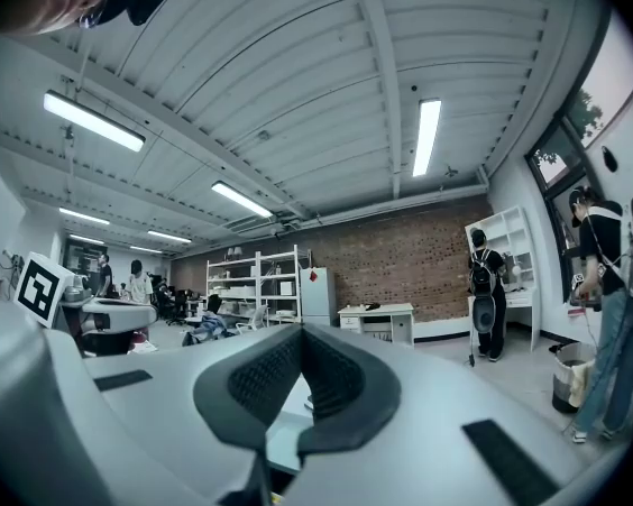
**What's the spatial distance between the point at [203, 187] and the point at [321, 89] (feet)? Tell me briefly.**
Approximately 8.0 ft.

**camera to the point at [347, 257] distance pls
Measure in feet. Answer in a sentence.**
I'd estimate 11.5 ft.

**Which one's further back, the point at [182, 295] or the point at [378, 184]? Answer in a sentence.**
That would be the point at [182, 295].

